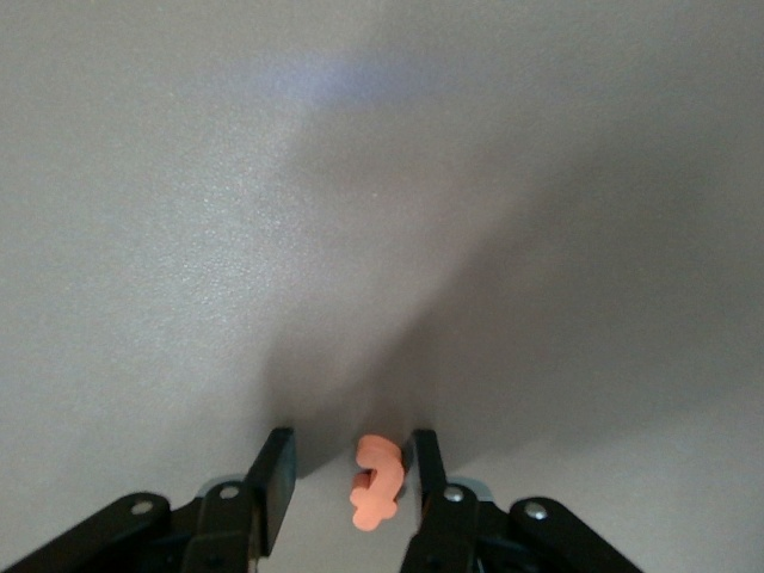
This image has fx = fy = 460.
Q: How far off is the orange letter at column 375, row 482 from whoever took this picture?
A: ~5.9 inches
